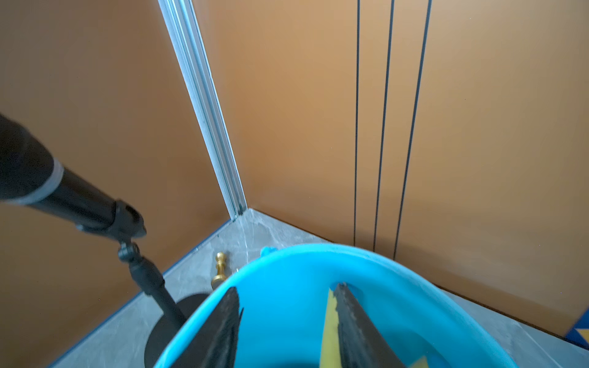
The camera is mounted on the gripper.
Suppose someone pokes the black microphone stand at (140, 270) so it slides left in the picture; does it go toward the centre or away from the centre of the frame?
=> away from the centre
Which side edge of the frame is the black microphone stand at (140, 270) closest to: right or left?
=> left
